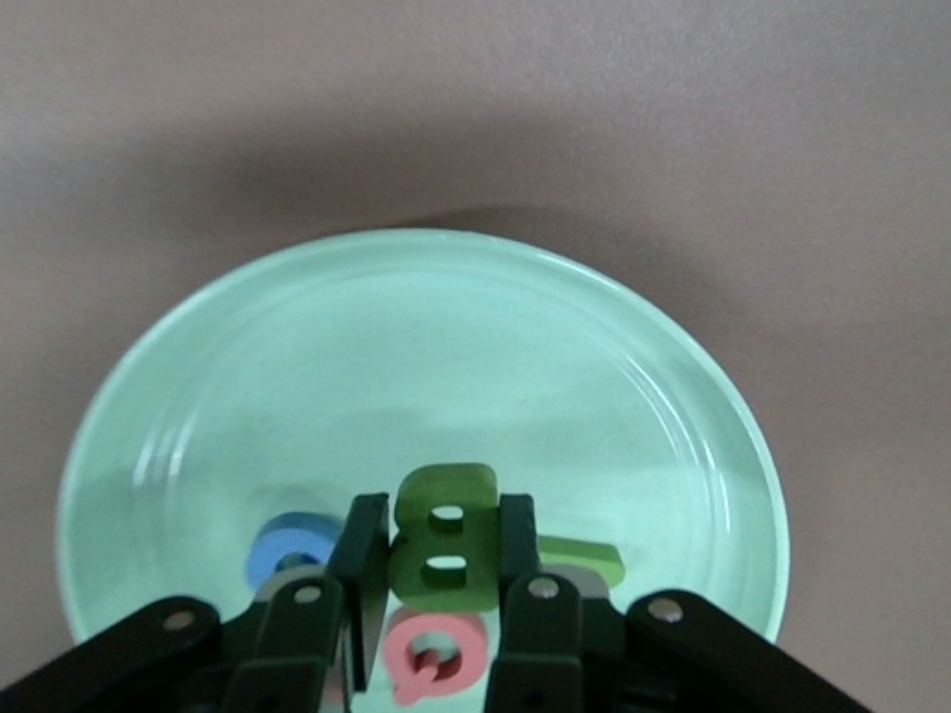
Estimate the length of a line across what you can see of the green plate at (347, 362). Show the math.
Real size ≈ 17.5 cm
Edge pixels: (78, 434), (760, 434)
Size in the image = 760 - 78 = 682 px
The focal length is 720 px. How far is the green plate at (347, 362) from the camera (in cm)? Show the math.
Depth = focal length * real size / size in the image = 720 * 17.5 / 682 = 18.5 cm
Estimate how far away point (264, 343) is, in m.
0.20
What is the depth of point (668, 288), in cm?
19.9
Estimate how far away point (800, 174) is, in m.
0.19
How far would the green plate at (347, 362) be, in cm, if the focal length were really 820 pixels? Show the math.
Depth = focal length * real size / size in the image = 820 * 17.5 / 682 = 21.0 cm
